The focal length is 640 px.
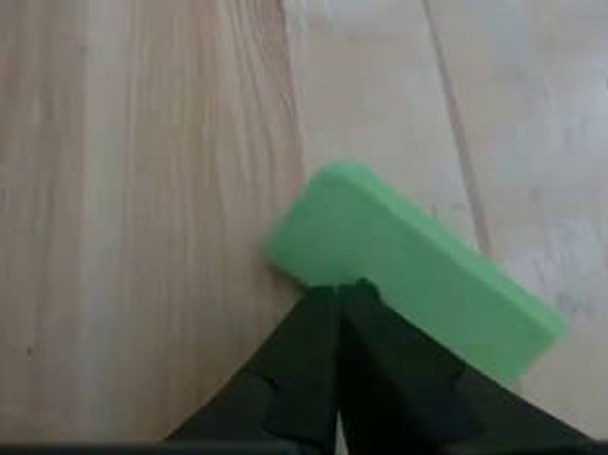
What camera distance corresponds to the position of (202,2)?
141mm

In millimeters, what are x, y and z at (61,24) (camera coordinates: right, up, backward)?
(-49, 41, -124)

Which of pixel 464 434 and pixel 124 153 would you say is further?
pixel 124 153

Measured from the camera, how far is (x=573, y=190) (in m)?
0.169

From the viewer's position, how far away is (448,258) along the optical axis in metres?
0.112

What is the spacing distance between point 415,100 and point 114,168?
7.8 centimetres

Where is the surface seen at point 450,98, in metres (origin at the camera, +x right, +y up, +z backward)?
(0.038, 0.033, -0.163)

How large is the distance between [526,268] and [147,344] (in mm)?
91

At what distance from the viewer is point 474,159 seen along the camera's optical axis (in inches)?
6.24

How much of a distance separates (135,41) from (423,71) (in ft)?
0.242

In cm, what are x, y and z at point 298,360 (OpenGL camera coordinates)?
(-0.1, -1.6, -7.7)

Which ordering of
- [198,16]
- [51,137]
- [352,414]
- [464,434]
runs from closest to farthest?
[464,434] → [352,414] → [51,137] → [198,16]

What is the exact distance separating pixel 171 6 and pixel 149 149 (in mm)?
37

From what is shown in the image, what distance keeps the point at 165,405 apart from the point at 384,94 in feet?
0.292

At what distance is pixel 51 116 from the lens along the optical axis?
0.116 meters

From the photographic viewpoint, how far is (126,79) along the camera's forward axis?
4.95 inches

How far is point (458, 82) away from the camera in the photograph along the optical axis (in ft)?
0.545

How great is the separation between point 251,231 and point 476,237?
2.18 inches

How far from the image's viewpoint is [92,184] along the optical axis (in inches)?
4.52

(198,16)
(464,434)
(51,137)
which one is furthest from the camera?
(198,16)

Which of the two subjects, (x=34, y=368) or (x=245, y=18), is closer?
(x=34, y=368)

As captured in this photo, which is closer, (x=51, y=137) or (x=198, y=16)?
(x=51, y=137)

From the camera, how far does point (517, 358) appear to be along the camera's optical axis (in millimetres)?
118
